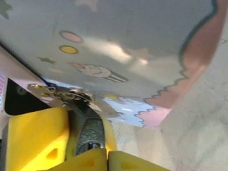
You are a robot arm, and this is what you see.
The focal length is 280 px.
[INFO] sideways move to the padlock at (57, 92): Left: 2 cm.
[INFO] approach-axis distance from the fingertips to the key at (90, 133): 2 cm.
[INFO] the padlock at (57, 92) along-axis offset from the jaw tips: 3 cm.
